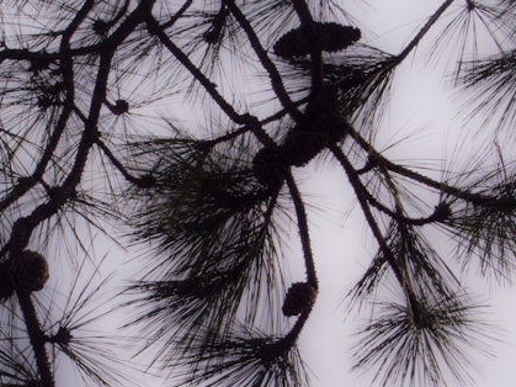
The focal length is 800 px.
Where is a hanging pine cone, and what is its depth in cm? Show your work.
Pixel: (315, 40)
Edges: (272, 47), (361, 31)
Size in pixels = sqrt((361 - 272)**2 + (47 - 31)**2) = 90 px
True size ~ 8.5 cm
Depth = focal length * true size / size in pixels = 800 * 8.5 / 90 = 75.6 cm
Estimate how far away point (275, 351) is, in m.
0.771
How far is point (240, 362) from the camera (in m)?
0.769
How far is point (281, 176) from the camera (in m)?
0.733
